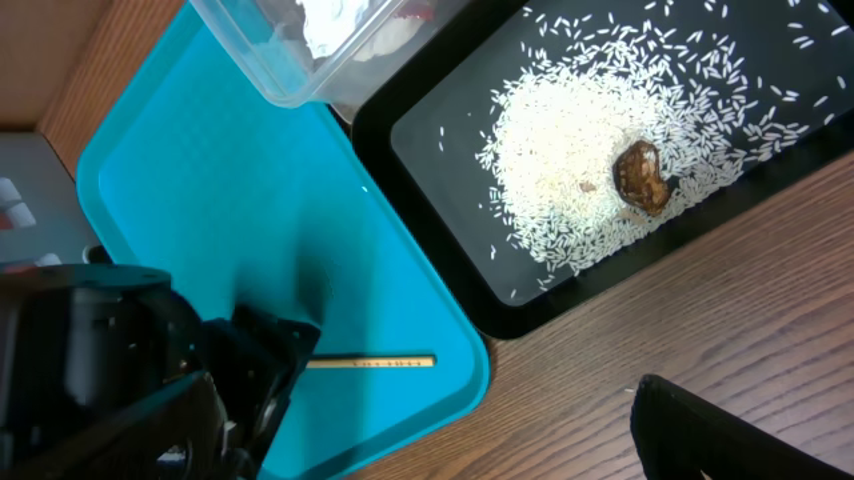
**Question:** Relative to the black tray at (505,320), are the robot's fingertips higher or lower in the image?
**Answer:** Lower

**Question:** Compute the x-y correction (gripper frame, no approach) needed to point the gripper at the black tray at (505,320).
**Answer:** Right 57 mm, then down 111 mm

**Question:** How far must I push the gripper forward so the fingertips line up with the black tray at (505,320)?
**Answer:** Approximately 186 mm

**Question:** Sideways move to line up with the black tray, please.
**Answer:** Right 57 mm

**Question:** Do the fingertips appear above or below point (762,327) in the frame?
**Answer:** Below

